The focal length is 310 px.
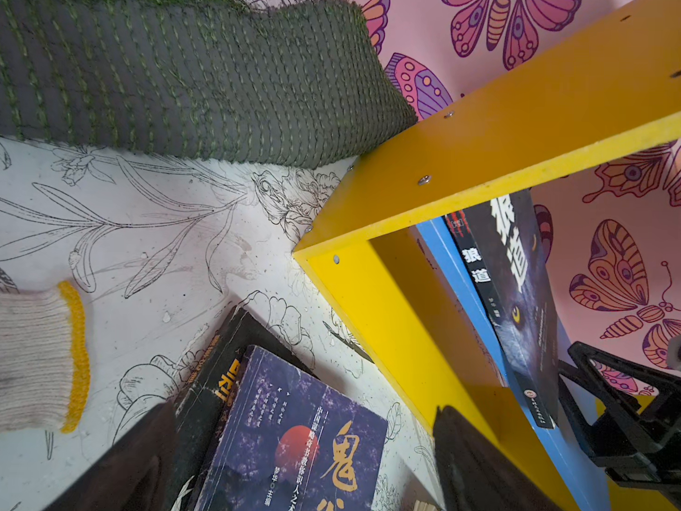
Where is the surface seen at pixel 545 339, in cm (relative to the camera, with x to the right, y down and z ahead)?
(20.9, 8.0, 35.4)

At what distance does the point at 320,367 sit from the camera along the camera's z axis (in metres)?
0.318

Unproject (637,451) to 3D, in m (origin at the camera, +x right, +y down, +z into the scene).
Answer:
(0.225, 0.140, 0.275)

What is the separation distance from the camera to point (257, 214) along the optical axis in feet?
0.964

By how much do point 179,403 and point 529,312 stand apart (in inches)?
12.36

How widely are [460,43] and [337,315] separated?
437mm

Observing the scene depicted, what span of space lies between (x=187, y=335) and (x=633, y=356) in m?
0.865

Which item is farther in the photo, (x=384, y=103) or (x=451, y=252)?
(x=384, y=103)

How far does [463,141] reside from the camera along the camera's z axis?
270 mm

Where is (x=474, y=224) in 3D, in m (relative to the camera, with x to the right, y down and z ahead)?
(0.099, -0.022, 0.248)

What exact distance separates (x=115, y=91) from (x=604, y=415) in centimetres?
48.6

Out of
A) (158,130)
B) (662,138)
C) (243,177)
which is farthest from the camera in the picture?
(243,177)

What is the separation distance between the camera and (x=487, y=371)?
24.11 inches

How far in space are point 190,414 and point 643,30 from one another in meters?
0.381

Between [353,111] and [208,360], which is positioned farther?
[353,111]

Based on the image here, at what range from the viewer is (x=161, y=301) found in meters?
0.214

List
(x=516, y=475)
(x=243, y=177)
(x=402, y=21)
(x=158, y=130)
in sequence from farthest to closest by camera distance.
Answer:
(x=402, y=21), (x=243, y=177), (x=158, y=130), (x=516, y=475)

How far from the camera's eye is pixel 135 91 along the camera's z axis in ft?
0.622

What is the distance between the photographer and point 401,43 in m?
0.520

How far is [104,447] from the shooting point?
0.175 metres

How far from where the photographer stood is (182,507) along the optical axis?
191 millimetres

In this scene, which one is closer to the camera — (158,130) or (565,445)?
(158,130)

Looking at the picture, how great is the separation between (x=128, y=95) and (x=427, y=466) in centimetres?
49.0
